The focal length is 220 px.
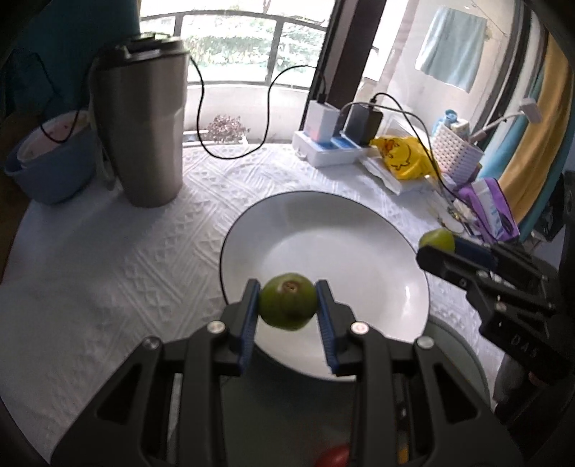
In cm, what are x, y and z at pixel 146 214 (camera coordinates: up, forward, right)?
(1.7, 19.2, -14.1)

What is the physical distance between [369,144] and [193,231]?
28.6cm

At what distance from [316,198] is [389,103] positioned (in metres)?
2.14

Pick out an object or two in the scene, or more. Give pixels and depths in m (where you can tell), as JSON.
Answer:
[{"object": "blue bowl", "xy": [50, 169]}, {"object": "round green fruit", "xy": [288, 306], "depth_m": 0.095}, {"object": "big white plate", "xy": [359, 259], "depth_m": 0.202}, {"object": "small red fruit", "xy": [332, 456]}, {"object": "white bumpy tablecloth", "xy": [108, 269], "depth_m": 0.143}, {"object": "tall steel tumbler", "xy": [144, 126], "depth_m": 0.136}]

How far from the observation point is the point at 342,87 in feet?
1.09

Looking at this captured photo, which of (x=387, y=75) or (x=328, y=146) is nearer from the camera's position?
(x=328, y=146)

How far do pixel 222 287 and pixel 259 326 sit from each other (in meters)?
0.04

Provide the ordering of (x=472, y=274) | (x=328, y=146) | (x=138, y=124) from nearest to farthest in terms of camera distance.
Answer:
(x=472, y=274), (x=138, y=124), (x=328, y=146)

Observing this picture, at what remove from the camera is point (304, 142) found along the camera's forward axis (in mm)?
309

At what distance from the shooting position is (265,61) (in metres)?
1.41

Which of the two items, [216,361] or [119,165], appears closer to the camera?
[216,361]

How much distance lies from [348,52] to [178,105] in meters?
0.31

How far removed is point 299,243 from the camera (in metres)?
0.20

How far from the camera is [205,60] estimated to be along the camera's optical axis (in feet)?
4.02

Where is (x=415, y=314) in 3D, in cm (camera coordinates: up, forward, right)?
(-6.8, 14.7, 10.6)

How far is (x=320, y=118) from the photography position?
0.28 metres

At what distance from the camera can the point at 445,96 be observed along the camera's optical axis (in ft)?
3.52

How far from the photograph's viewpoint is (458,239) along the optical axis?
125 millimetres
